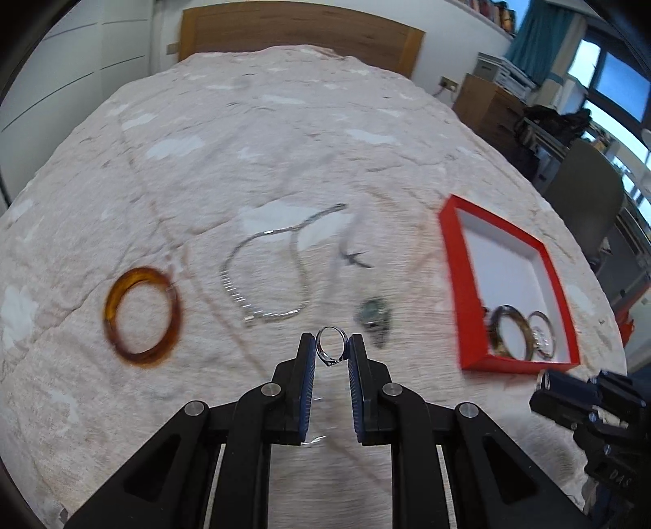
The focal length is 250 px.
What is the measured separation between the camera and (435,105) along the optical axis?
86.8cm

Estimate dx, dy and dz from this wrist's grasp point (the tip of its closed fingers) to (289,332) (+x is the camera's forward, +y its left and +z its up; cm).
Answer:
(4.5, 2.9, -0.5)

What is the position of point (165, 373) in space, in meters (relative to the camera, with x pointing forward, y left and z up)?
(0.140, 0.117, -0.068)

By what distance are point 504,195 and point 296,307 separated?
21.14 inches

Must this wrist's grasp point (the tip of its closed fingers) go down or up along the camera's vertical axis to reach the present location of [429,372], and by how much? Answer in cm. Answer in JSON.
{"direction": "down", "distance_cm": 4.1}

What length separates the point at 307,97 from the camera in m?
0.572

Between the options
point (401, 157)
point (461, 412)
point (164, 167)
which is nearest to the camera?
point (461, 412)

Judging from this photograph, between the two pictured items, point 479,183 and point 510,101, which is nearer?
point 479,183

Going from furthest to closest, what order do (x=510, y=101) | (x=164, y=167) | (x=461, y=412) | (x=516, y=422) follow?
1. (x=510, y=101)
2. (x=164, y=167)
3. (x=516, y=422)
4. (x=461, y=412)

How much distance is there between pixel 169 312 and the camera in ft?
0.518

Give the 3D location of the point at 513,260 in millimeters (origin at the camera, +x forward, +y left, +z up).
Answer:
(300, -271, 25)

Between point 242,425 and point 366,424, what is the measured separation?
0.120ft

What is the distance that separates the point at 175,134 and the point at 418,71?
5.789 feet

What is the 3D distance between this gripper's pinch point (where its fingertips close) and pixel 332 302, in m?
0.067

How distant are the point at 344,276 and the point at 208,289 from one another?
11.2cm

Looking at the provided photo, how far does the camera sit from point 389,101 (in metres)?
0.741

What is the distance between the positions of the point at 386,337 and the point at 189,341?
0.491 ft

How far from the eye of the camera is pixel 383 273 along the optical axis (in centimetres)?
22.6

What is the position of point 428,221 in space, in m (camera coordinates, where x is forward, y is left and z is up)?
(0.289, -0.121, 0.069)

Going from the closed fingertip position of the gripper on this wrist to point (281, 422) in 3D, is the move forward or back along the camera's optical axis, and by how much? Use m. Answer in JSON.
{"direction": "back", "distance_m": 0.063}

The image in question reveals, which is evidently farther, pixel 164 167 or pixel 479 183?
pixel 479 183

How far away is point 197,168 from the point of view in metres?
0.267

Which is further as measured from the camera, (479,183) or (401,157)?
(479,183)

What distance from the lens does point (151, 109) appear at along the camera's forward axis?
0.400 metres

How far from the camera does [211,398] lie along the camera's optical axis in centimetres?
14.0

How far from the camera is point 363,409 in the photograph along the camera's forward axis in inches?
2.76

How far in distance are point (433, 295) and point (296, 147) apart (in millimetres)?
290
